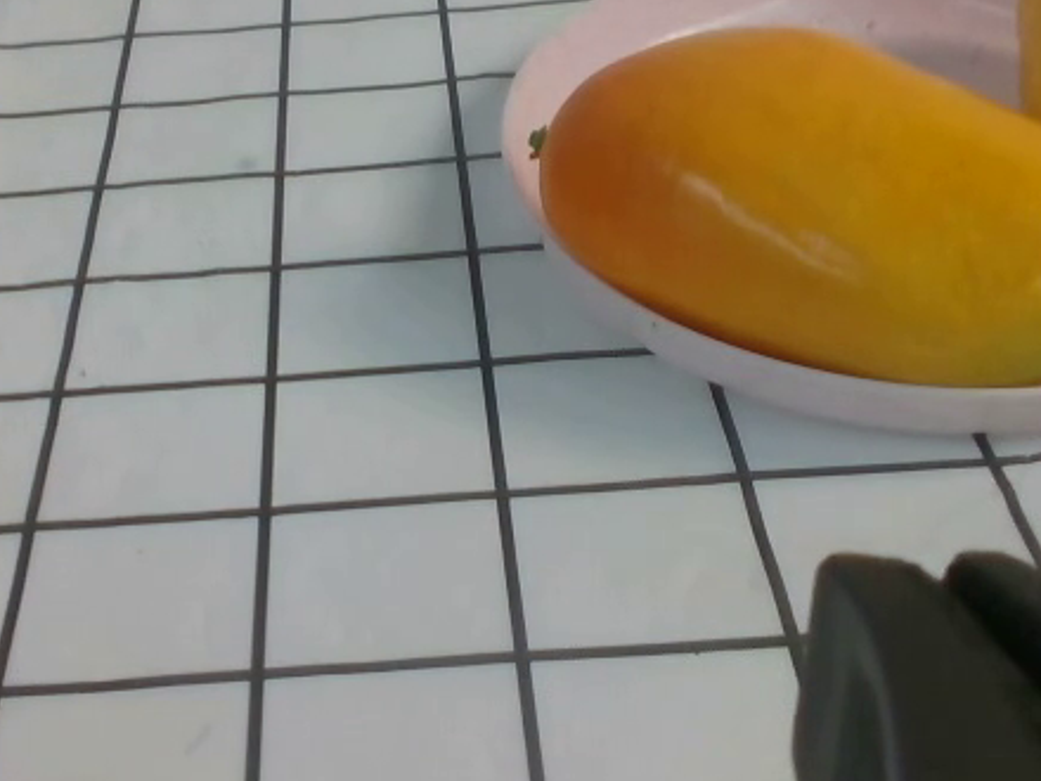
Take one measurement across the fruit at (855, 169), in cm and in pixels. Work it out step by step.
Real size ≈ 6.5 cm
Edge pixels: (798, 360), (889, 56)
Apparent size = sqrt((889 - 798)^2 + (360 - 56)^2) = 317 px
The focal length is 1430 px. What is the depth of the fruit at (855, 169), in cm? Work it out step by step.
Depth = focal length * real size / apparent size = 1430 * 6.5 / 317 = 29.3 cm
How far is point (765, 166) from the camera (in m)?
0.28
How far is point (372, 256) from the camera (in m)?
0.34
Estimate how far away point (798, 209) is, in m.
0.27
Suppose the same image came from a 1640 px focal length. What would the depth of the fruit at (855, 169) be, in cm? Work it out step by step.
Depth = focal length * real size / apparent size = 1640 * 6.5 / 317 = 33.6 cm
